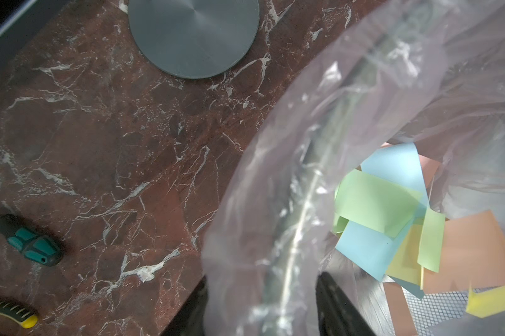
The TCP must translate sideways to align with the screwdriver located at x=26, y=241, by 0.317 meters to the left.
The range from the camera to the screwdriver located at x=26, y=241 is 0.279 meters.
